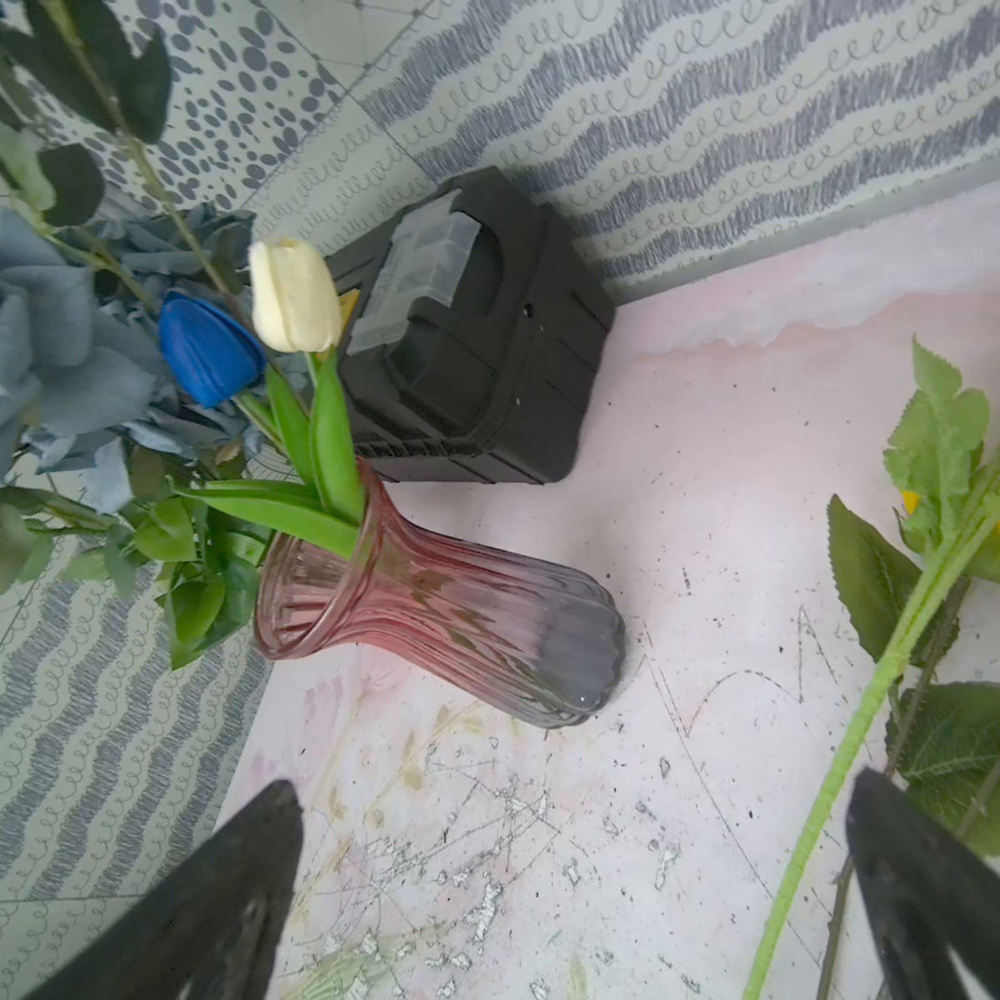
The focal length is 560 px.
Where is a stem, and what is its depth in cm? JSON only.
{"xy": [982, 800], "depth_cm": 22.5}
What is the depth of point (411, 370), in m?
0.39
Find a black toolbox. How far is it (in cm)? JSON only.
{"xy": [471, 397], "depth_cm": 41.4}
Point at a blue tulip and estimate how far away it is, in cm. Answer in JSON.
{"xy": [210, 348], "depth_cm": 23.4}
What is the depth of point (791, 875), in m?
0.24
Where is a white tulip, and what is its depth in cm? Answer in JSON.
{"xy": [293, 297], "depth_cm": 23.1}
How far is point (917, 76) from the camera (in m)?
0.34
